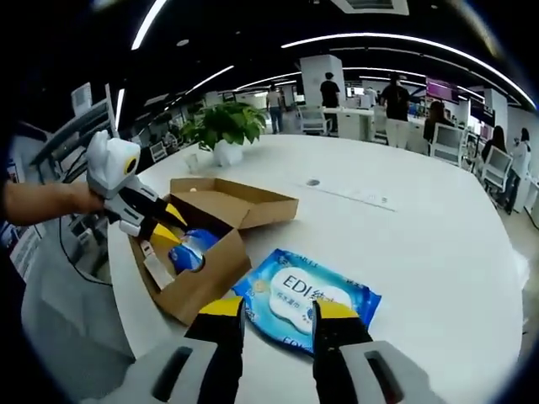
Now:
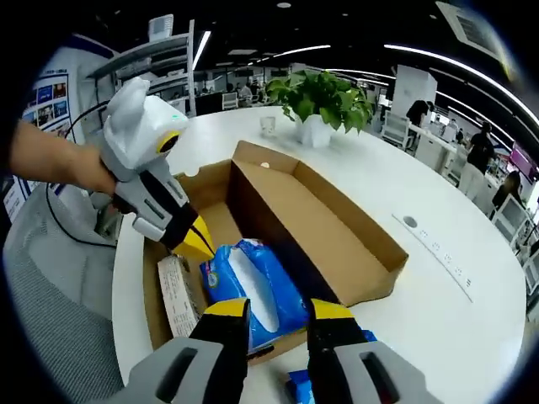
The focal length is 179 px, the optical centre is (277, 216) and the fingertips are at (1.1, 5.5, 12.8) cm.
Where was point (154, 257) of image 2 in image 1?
[140, 260]
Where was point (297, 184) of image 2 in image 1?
[220, 194]
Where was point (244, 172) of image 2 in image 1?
[180, 198]
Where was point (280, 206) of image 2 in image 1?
[210, 207]
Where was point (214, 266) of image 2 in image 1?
[174, 249]
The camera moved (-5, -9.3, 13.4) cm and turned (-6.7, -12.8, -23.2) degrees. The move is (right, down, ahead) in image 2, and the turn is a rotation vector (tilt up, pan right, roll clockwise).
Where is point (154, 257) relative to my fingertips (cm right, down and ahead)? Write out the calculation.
Match in image 1: (140, 260)
Lens distortion: too large to triangulate
Depth ≈ 17.2 cm
Right of the camera ≈ -14.6 cm
Down from the camera ≈ 5.0 cm
Offset = (right, down, depth) − fingertips = (-14.6, 5.0, 17.2) − (1.1, 5.5, 12.8) = (-15.7, -0.5, 4.4) cm
Between the fingers? no
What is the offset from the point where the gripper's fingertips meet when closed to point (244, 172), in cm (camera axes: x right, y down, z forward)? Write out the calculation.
Match in image 1: (180, 198)
Lens distortion: too large to triangulate
Depth ≈ 26.7 cm
Right of the camera ≈ -5.0 cm
Down from the camera ≈ -6.7 cm
Offset = (right, down, depth) − fingertips = (-5.0, -6.7, 26.7) − (1.1, 5.5, 12.8) = (-6.1, -12.2, 13.9) cm
Between the fingers? no
